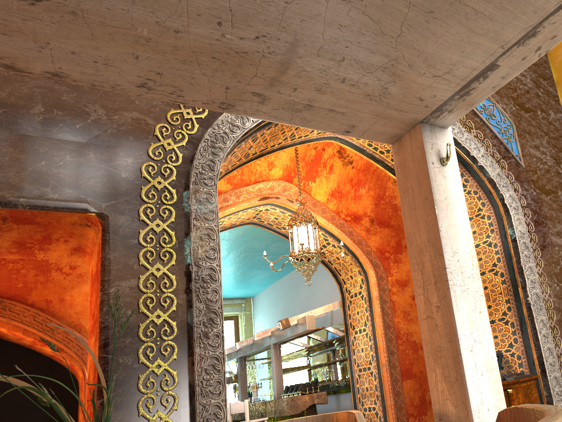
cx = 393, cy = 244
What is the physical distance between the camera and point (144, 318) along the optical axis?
10.7ft

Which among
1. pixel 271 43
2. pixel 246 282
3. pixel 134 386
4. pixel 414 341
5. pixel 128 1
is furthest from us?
pixel 246 282

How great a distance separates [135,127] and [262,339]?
7125 millimetres

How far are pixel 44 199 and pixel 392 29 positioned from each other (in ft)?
9.07

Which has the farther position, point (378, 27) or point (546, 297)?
point (546, 297)

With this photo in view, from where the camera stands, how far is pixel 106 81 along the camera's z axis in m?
1.69

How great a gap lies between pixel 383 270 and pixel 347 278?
804 millimetres

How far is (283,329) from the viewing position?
9177 millimetres

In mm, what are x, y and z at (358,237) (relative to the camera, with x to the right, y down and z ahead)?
(-640, -125, 8506)

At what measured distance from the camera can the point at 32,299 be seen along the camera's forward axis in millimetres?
5524

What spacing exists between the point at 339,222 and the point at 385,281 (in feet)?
4.47

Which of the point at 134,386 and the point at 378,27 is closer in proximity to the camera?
the point at 378,27

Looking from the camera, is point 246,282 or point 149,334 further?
point 246,282

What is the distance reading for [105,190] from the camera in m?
3.38

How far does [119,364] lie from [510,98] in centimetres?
596

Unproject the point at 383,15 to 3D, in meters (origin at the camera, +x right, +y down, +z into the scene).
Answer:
(-0.05, -0.83, 1.69)

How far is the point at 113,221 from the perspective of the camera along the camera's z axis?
3.35 m

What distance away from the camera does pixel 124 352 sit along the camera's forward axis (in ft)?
10.3

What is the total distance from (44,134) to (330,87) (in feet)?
8.40

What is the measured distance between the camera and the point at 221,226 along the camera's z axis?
784cm

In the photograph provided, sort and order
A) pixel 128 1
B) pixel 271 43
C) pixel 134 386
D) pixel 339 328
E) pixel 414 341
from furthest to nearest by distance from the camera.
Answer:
pixel 339 328 > pixel 414 341 > pixel 134 386 > pixel 271 43 > pixel 128 1

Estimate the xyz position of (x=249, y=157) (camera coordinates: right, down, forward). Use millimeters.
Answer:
(-1602, -960, 5156)

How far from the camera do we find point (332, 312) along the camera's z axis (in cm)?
1069
